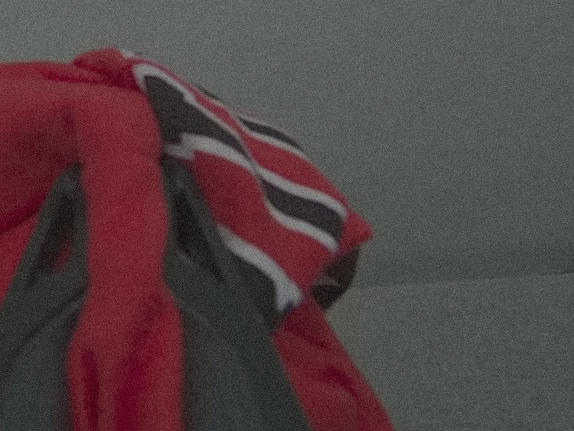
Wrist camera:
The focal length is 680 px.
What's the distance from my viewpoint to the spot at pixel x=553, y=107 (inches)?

Roughly 25 inches.

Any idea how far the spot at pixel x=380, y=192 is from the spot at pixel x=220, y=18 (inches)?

That's roughly 9 inches.

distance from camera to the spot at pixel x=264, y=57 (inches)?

22 inches, roughly.

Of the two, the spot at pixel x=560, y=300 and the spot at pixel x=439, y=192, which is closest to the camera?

The spot at pixel x=560, y=300 is closer.

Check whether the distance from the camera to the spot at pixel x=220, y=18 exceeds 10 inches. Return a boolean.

True

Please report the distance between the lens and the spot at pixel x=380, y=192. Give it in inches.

Roughly 26 inches from the viewpoint.

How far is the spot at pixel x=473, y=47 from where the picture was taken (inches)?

That's 23 inches.

